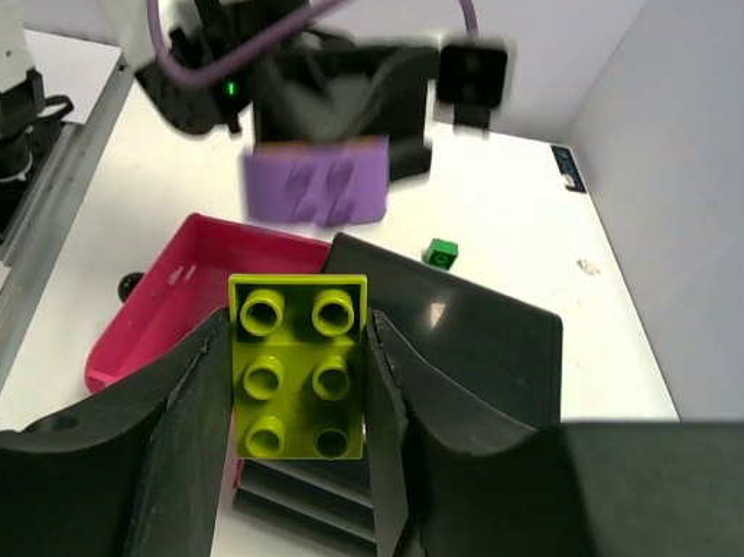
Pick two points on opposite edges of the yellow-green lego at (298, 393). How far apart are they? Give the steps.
Real size ≈ 4.6 cm
Opposite edges: (298, 274), (298, 459)
Apparent size = 459 - 274 = 185 px
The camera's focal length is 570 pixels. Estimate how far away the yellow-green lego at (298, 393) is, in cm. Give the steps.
Distance from the camera = focal length · real size / apparent size = 570 · 4.6 / 185 = 14.2 cm
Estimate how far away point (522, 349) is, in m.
0.41
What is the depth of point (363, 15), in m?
0.82
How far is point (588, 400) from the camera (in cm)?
62.4
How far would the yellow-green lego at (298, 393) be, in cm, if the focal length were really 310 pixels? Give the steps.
Distance from the camera = focal length · real size / apparent size = 310 · 4.6 / 185 = 7.7 cm
